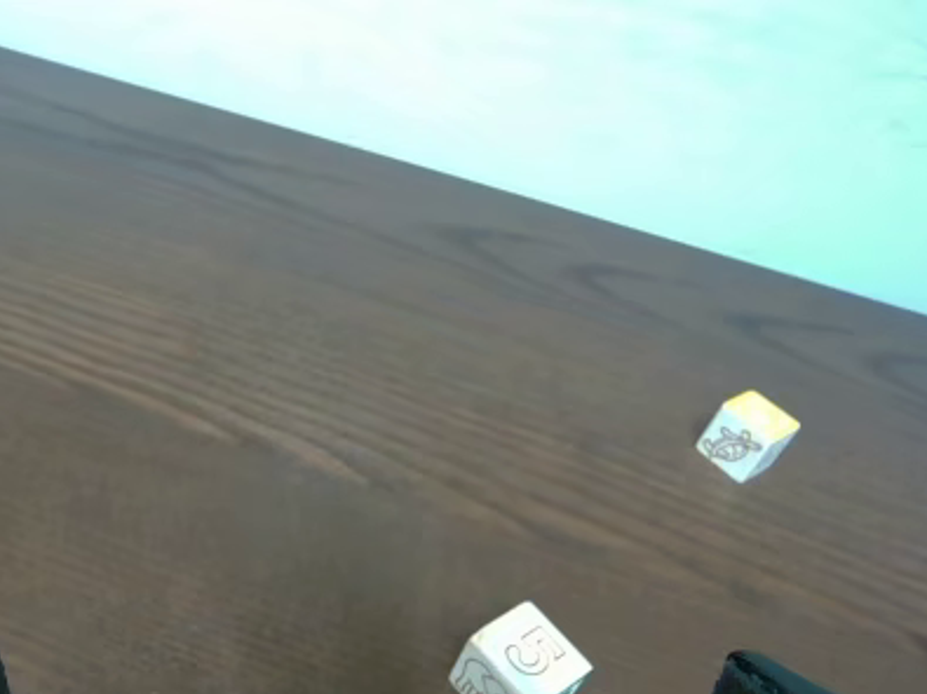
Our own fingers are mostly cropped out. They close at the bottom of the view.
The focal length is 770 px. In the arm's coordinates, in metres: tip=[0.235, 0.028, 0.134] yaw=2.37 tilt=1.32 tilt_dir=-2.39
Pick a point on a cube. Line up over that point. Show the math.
Cube: at (522, 669)
Where the gripper would land: below the image
Offset right in the image ≈ 0.078 m
Offset up in the image ≈ 0.079 m
Image right, in the arm's axes = (cos(yaw), sin(yaw)) = (cos(2.37), sin(2.37)) = (-0.717, 0.697)
Image up, in the arm's axes = (-sin(yaw), cos(yaw)) = (-0.697, -0.717)
Move = offset right · image right + offset up · image up = 0.078 · (-0.717, 0.697) + 0.079 · (-0.697, -0.717) = (-0.111, -0.002) m
Goal = tip + move = (0.235, 0.028) + (-0.111, -0.002) = (0.124, 0.026) m
Distance to move = √((-0.111)² + (-0.002)²) = 0.111 m
Already lined up (within 0.02 m)? 0.111 ≥ 0.02, so no
